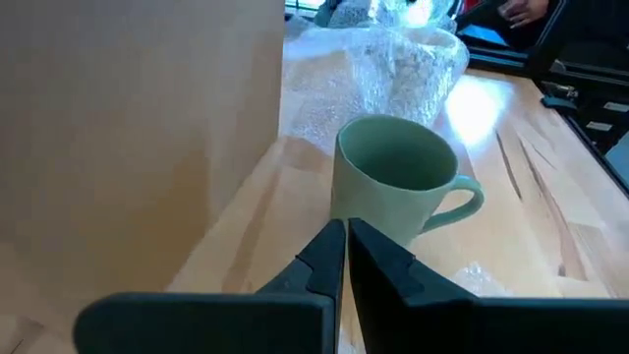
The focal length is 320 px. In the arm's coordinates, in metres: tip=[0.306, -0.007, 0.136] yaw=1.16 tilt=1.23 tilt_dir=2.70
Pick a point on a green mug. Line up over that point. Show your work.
Green mug: pixel (396, 162)
Spot straight below the gripper: below the picture
Offset right in the picture ≈ 0.061 m
Offset up in the picture ≈ 0.140 m
Picture right, in the arm's axes = (cos(yaw), sin(yaw)) = (cos(1.16), sin(1.16)) = (0.399, 0.917)
Picture up, in the arm's axes = (-sin(yaw), cos(yaw)) = (-0.917, 0.399)
Move = offset right × picture right + offset up × picture up = 0.061 × (0.399, 0.917) + 0.140 × (-0.917, 0.399) = (-0.104, 0.112) m
Goal = tip + move = (0.306, -0.007) + (-0.104, 0.112) = (0.202, 0.105) m
Distance to move = √((-0.104)² + 0.112²) = 0.153 m
Lined up before the move (within 0.02 m)? 0.153 ≥ 0.02, so no
